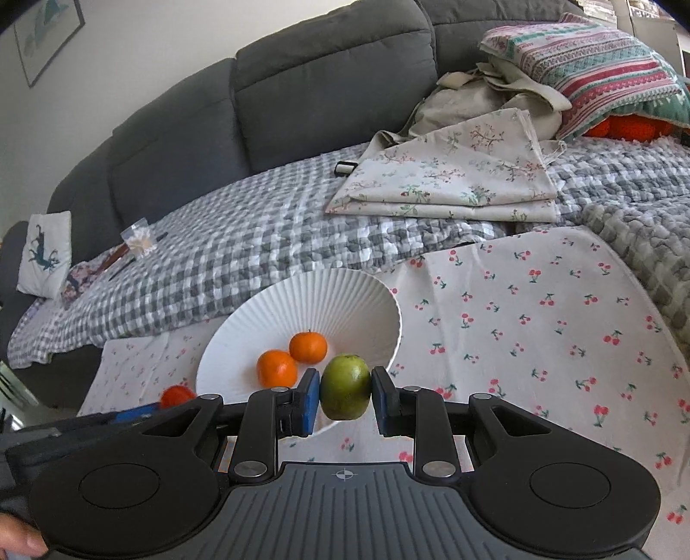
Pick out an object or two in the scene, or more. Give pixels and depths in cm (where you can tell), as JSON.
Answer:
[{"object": "red fruit", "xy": [177, 396]}, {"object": "white ribbed bowl", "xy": [345, 297], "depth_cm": 33.7}, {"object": "green lime", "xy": [346, 385], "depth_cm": 12.5}]

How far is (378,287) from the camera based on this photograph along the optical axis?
1.025 feet

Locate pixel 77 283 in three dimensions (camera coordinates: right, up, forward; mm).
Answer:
(-848, 46, 757)

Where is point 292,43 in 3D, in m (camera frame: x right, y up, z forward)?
(-0.147, 0.699, 0.672)

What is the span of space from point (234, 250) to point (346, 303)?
0.696 ft

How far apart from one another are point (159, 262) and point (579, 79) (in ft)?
2.543

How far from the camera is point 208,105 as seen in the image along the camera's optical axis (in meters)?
0.778

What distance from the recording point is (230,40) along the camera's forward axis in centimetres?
79.2

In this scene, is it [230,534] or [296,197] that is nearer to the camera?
[230,534]

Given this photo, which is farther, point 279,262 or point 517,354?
point 279,262

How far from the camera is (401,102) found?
2.175 feet

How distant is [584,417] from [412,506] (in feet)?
0.692

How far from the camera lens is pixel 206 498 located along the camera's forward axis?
0.045 metres

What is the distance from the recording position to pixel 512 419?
7.4 cm

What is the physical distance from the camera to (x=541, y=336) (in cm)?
23.8

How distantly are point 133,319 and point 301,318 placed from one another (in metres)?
0.341

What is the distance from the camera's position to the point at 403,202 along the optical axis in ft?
1.273

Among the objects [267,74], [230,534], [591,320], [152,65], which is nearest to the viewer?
[230,534]
